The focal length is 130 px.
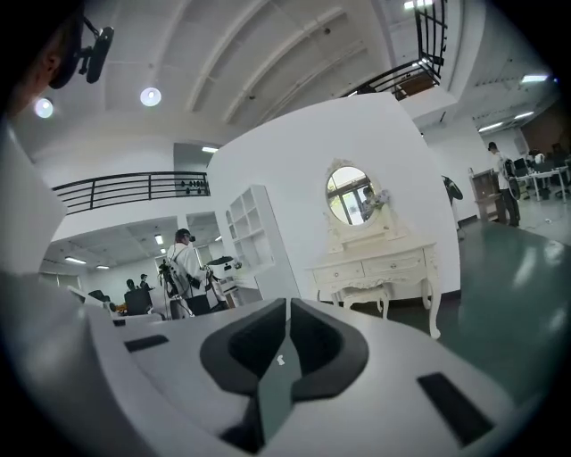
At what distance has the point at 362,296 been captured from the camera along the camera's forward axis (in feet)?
3.386

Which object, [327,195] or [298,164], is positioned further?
[298,164]

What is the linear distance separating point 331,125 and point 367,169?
608 millimetres

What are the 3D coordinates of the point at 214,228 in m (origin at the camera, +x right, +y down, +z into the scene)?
(-2.296, -0.081, 3.950)

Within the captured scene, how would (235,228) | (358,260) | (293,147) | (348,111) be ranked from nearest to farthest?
1. (358,260)
2. (348,111)
3. (293,147)
4. (235,228)

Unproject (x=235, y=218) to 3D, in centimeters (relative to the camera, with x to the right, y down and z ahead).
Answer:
(-86.2, -22.3, 217.2)

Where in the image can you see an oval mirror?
(349, 195)

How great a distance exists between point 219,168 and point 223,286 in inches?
102.89

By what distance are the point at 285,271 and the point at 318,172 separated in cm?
132.6

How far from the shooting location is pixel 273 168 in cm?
177.6

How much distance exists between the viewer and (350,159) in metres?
1.127

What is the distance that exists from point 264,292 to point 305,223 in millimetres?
958

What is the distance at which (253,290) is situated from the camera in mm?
1648

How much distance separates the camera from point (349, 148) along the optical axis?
1.107 metres

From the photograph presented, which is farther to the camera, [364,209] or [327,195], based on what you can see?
[327,195]

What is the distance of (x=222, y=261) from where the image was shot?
2.540 m

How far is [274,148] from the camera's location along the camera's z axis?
1703 mm

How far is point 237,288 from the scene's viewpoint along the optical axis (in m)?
1.900
